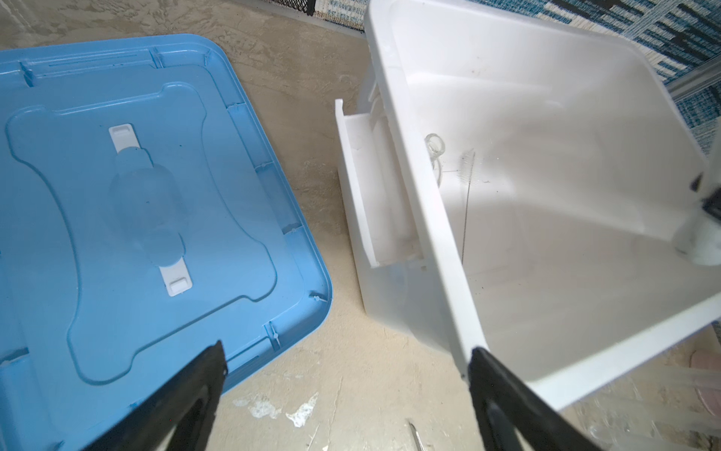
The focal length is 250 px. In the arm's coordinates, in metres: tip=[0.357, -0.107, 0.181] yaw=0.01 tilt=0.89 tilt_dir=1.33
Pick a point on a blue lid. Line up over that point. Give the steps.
Blue lid: pixel (156, 195)
Where the gripper would land: (294, 343)
Error right in the image ~ -0.136 m
Error up in the image ~ 0.120 m
Image right, in the arm's axes = (cos(yaw), sin(yaw)) = (cos(0.01), sin(0.01)) = (1.000, 0.010)
Image up, in the arm's axes = (-sin(yaw), cos(yaw)) = (-0.010, 1.000)
Move = error right * image right + error up * image up = -0.136 * (1.000, 0.010) + 0.120 * (-0.010, 1.000) = (-0.137, 0.119) m
Goal = tip + move = (0.357, -0.107) + (-0.137, 0.119) = (0.220, 0.012) m
Distance to move = sqrt((-0.137)**2 + 0.119**2) = 0.181 m
Lined up already (within 0.02 m)? 0.181 >= 0.02, so no
